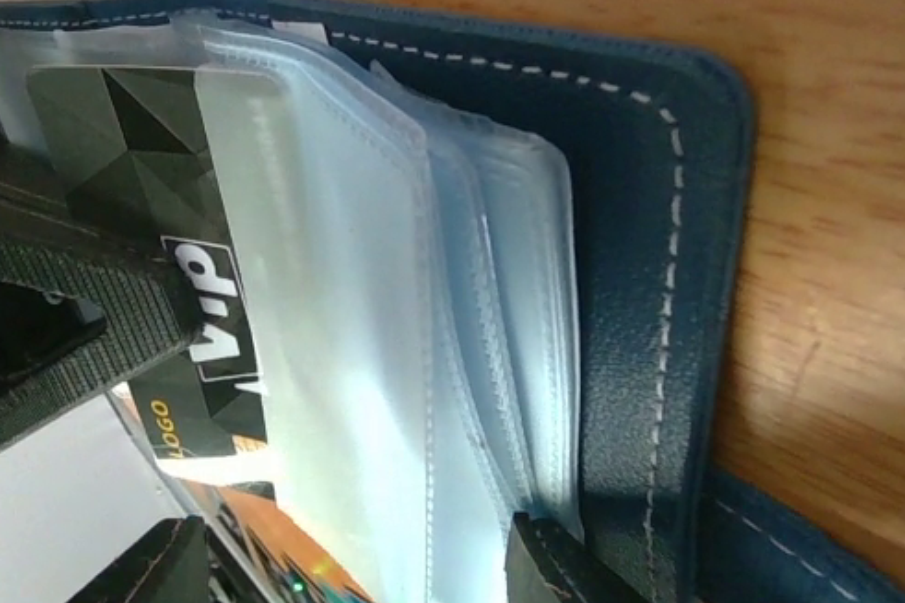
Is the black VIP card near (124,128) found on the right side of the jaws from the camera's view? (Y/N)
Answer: N
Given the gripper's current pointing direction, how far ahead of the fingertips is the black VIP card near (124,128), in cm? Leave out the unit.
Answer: 3.9
